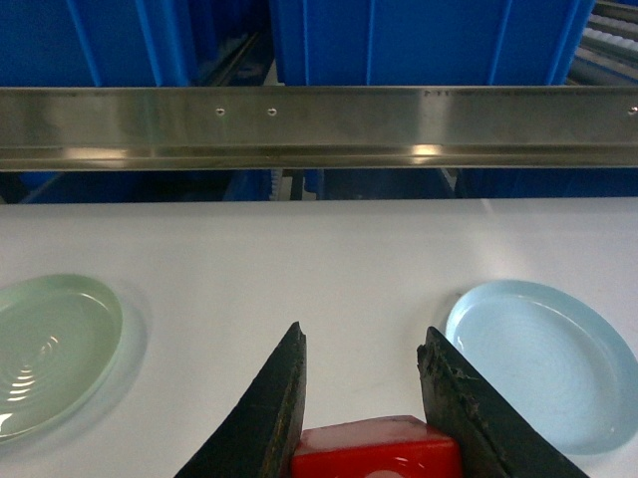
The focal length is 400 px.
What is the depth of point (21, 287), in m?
0.438
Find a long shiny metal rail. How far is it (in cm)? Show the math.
Pixel: (319, 127)
Opposite edges: (318, 86), (319, 167)
Size in pixels = sqrt((319 - 318)^2 + (167 - 86)^2) = 81 px
Physical size ≈ 8.9 cm
Depth = focal length * physical size / size in pixels = 400 * 8.9 / 81 = 44.0 cm
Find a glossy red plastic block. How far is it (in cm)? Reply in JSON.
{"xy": [377, 450], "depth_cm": 7.1}
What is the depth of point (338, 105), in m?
0.413
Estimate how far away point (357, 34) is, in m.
0.378
